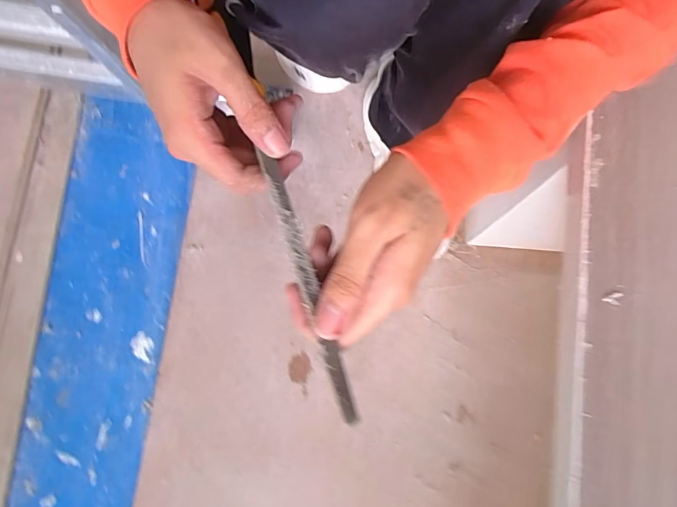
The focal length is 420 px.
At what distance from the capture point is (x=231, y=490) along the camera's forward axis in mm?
500

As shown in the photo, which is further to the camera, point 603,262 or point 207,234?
point 207,234

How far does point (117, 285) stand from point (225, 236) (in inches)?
6.74

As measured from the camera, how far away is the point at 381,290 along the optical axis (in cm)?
20.4

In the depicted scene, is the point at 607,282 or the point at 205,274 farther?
the point at 205,274

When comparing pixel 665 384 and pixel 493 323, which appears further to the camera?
pixel 493 323

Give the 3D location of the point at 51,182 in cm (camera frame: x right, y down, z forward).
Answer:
(-42.6, -10.5, 62.3)

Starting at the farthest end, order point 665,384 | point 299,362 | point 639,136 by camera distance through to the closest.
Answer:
point 299,362 → point 639,136 → point 665,384

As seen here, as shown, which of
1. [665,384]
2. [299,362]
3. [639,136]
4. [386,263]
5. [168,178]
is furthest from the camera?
[168,178]

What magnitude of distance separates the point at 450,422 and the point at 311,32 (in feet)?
1.537

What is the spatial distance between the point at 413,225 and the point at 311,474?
0.416 meters

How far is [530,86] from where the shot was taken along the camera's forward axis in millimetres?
223

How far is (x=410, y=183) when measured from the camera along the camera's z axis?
8.15 inches

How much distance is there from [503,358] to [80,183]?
649mm

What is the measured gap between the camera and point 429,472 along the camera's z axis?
1.675 ft

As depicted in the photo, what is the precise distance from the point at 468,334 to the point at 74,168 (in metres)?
0.616

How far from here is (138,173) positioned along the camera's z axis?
0.629m

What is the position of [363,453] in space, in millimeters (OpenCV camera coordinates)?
(30, 245, 510)

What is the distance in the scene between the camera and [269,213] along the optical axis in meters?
0.585

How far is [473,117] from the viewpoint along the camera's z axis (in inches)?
8.63

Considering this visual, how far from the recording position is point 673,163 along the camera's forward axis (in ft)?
0.957

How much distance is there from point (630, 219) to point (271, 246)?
0.406 metres

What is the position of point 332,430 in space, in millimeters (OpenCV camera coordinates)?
(-8, 220, 515)
